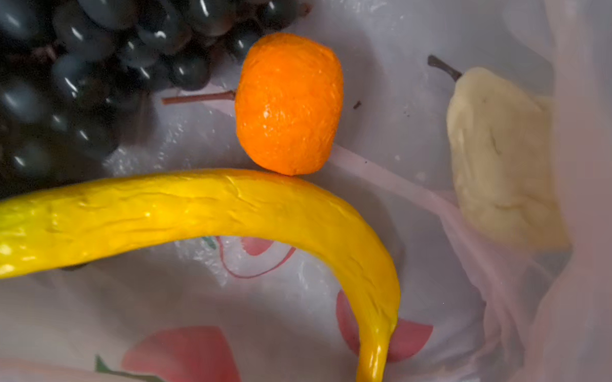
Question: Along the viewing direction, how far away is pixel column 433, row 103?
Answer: approximately 0.181 meters

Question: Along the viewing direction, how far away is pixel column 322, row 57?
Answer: approximately 0.133 meters

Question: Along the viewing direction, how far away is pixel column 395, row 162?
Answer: approximately 0.182 meters

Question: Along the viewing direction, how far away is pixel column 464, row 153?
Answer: approximately 0.149 meters

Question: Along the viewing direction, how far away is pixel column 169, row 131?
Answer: approximately 0.169 meters

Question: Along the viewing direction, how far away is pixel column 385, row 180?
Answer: approximately 0.183 meters

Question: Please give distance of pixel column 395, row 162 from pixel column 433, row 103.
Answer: approximately 0.036 meters

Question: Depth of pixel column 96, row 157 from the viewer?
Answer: approximately 0.155 meters

